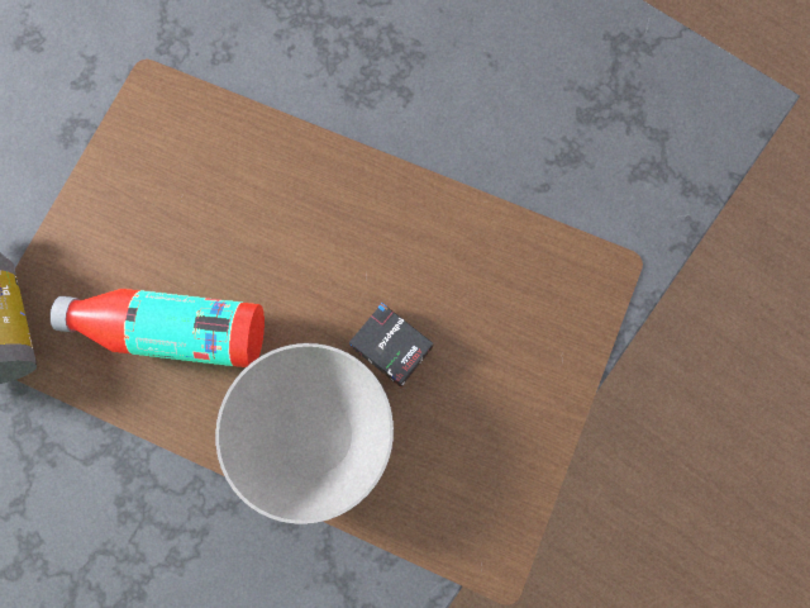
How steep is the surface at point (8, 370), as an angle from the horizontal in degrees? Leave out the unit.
90
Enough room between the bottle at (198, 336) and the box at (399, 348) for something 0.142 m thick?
nope
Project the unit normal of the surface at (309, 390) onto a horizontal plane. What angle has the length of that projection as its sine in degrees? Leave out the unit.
39
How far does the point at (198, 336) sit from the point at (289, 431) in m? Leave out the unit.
0.113
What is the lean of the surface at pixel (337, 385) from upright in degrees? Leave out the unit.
45
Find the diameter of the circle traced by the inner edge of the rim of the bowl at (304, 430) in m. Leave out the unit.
0.136
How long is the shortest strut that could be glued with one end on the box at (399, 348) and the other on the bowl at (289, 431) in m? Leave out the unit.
0.019
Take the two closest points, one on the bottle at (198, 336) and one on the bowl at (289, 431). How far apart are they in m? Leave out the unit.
0.010
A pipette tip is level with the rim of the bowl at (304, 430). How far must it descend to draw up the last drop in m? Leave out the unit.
0.051
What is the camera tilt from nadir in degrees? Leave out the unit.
14
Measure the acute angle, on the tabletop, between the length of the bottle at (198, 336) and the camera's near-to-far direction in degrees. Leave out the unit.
81
